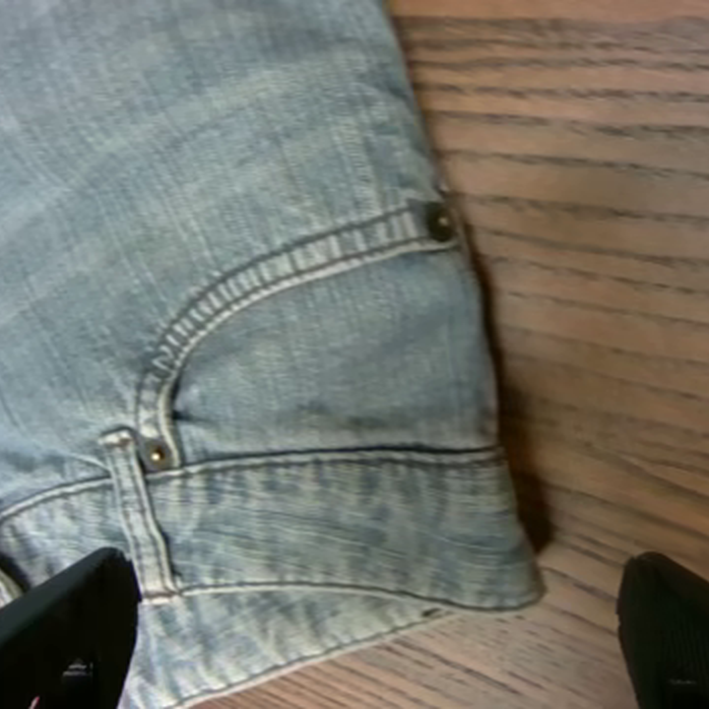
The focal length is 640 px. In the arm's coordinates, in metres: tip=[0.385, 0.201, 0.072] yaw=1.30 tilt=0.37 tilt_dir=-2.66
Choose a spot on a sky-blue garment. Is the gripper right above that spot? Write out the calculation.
Sky-blue garment: at (117, 318)
Going straight down, the gripper lands at: (448, 446)
Offset right in the image: about -0.097 m
Offset up in the image: about 0.029 m
Image right, in the arm's axes = (cos(yaw), sin(yaw)) = (cos(1.30), sin(1.30)) = (0.267, 0.964)
Image up, in the arm's axes = (-sin(yaw), cos(yaw)) = (-0.964, 0.267)
Move = offset right * image right + offset up * image up = -0.097 * (0.267, 0.964) + 0.029 * (-0.964, 0.267) = (-0.054, -0.086) m
Target = tip + move = (0.385, 0.201) + (-0.054, -0.086) = (0.331, 0.115) m
Distance to move = sqrt((-0.054)^2 + (-0.086)^2) = 0.102 m
Lined up (within 0.02 m)? 0.102 >= 0.02, so no
